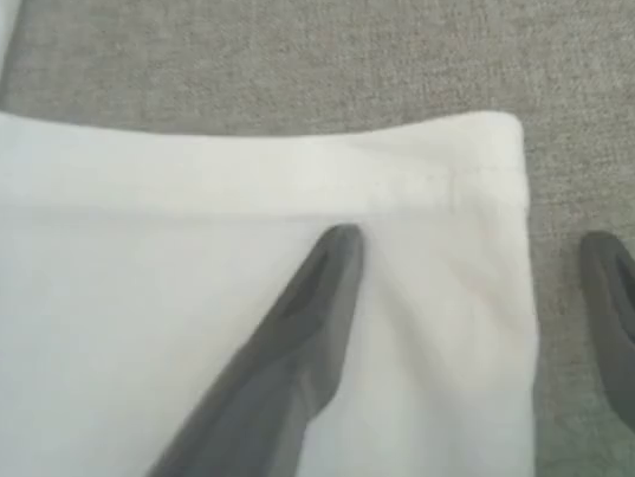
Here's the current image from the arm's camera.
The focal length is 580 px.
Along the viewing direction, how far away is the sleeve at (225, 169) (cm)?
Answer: 12.3 cm
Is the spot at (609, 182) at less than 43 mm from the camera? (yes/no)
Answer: no
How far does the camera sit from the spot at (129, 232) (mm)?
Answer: 126 mm
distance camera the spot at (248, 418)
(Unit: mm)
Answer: 78 mm
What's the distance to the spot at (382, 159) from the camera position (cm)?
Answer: 11.1 cm
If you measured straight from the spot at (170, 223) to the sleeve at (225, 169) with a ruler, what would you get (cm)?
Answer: 1.5 cm
